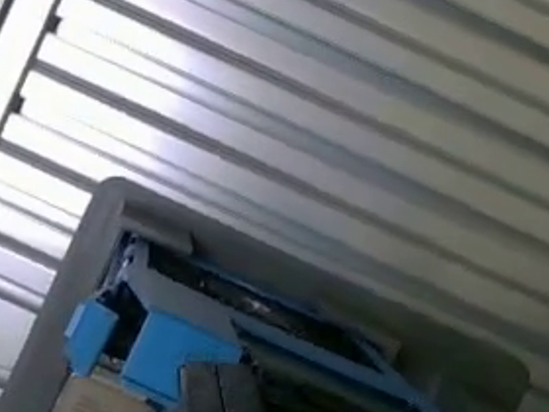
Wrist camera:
Question: Roughly how far is the point at 71,69 from the disk located at 157,340 in the actual scene in cm? A rough figure will do. Format: JSON
Answer: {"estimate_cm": 19}

Question: Report the point-to-point distance between the point at 281,87 and the point at 353,246. Give it in cm. A rough figure will do. Format: JSON
Answer: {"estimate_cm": 8}

Question: Which is nearer in depth, the disk located at 157,340 or the point at 69,89? Format: JSON
Answer: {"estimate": "disk located at 157,340"}

Question: camera to the point at 353,246 distance pls
Give it in cm. A rough figure will do. Format: JSON
Answer: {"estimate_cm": 37}

Question: Taking depth into account, what's the distance between the point at 69,89 and the point at 210,2 in cm? A rough figure will do. Format: JSON
Answer: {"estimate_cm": 8}

Question: Say the depth of the point at 281,87. Give it in cm. A rough figure will do. Format: JSON
Answer: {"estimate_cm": 35}

